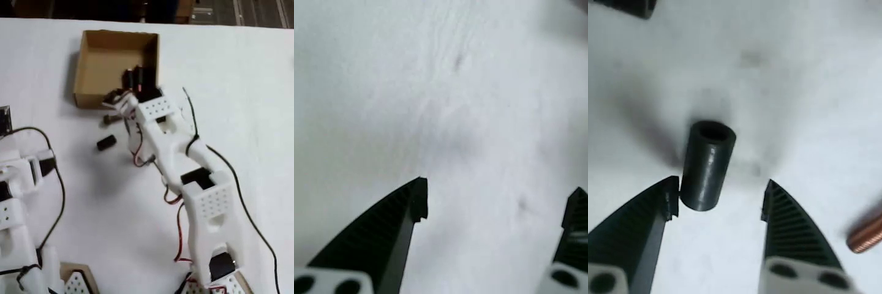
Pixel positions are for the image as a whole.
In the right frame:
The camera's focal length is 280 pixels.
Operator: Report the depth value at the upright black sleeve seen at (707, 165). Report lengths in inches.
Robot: 5 in
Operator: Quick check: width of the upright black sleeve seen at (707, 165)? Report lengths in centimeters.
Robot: 2 cm
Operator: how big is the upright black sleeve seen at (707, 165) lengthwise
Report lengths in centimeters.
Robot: 5 cm
